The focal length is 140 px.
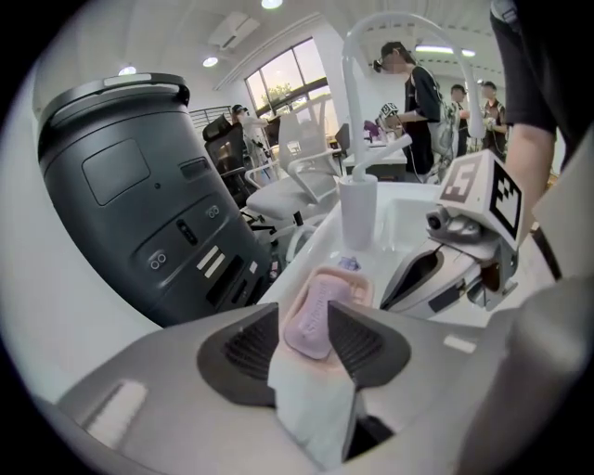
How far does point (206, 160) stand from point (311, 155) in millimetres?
539

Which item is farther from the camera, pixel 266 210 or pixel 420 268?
pixel 266 210

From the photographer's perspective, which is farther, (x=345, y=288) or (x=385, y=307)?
(x=345, y=288)

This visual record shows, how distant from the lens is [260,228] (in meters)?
1.257

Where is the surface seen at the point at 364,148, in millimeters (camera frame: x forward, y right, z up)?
(160, 88, 117)

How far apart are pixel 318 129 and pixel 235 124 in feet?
2.520

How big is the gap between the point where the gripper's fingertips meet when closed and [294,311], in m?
0.056

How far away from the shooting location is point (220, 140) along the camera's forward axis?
3.295 ft

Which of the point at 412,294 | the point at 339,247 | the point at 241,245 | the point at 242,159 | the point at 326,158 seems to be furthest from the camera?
the point at 242,159

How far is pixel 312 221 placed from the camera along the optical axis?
1.009 metres

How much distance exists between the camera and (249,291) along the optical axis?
0.545m

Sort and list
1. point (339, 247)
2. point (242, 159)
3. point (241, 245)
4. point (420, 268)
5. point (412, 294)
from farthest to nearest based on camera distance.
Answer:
point (242, 159) > point (241, 245) > point (339, 247) > point (420, 268) > point (412, 294)

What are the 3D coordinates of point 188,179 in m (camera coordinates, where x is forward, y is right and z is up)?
(0.347, -0.339, 0.173)

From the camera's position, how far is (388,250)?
0.352m

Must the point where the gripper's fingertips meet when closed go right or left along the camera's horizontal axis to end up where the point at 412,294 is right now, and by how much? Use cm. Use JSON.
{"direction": "right", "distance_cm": 10.1}

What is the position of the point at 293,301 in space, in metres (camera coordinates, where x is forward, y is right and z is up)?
(0.162, -0.006, -0.082)

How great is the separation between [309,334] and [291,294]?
0.056 m

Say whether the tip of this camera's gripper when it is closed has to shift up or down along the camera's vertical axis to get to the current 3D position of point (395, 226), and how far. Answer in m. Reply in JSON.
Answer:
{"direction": "up", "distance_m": 0.078}

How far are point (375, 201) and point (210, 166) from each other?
1.777 ft

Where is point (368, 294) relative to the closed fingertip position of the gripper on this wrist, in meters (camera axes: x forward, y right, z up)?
(0.041, 0.077, -0.018)

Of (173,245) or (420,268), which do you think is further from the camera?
(173,245)

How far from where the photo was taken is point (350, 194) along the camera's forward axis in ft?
0.577

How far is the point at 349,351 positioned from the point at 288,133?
3.586 ft

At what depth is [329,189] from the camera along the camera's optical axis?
755 mm

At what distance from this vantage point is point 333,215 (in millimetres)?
286

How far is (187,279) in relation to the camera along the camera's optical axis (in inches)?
13.46

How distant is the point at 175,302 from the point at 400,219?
67.7 centimetres
